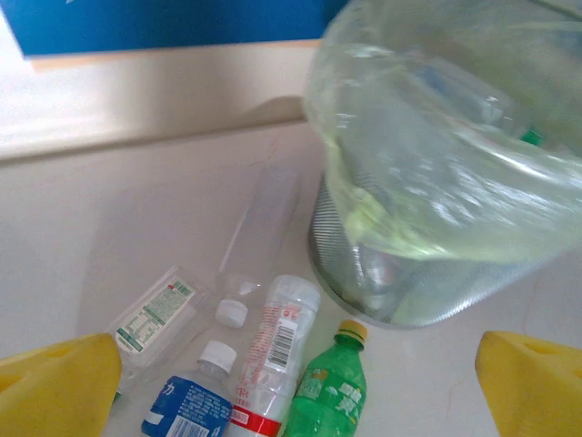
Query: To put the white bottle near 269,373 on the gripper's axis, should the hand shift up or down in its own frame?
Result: down
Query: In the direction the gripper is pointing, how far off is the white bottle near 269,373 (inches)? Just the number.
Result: 6
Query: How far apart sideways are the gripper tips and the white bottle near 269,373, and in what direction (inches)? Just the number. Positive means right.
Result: -1
